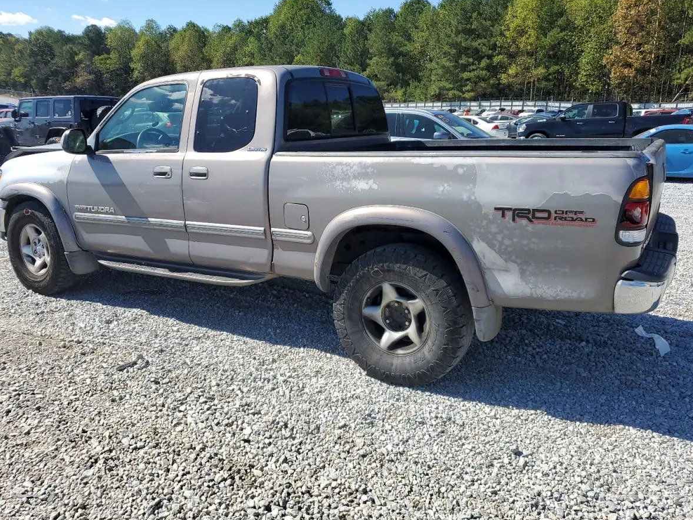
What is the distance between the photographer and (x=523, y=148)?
14.2 feet

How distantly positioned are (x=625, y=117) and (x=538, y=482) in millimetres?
17324

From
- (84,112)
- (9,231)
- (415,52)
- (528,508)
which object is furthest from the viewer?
(415,52)

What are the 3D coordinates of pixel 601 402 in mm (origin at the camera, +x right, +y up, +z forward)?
(1533, -852, 3400)

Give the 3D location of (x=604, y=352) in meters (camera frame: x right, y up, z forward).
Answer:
(1.83, -0.66, 4.01)

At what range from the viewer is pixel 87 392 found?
351 cm

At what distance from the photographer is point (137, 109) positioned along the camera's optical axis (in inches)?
180

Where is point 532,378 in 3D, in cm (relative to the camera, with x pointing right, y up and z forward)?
(122, -77, 369)

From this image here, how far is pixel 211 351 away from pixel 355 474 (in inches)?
67.4

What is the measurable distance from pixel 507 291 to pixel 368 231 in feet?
3.17

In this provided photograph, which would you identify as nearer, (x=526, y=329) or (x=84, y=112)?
(x=526, y=329)

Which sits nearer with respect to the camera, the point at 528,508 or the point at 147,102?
the point at 528,508

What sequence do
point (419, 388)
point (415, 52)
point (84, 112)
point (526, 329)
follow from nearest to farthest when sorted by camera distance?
point (419, 388)
point (526, 329)
point (84, 112)
point (415, 52)

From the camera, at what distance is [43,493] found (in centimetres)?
261

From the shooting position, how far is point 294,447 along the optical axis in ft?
9.79

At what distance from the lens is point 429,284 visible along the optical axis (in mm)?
3322

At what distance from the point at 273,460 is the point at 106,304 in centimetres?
289

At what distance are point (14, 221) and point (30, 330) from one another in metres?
1.32

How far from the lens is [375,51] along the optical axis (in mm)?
74387

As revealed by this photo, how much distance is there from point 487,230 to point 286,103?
1766mm

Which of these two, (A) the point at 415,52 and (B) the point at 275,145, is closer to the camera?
(B) the point at 275,145

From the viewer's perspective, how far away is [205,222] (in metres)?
4.14

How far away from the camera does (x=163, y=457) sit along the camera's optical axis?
288 cm
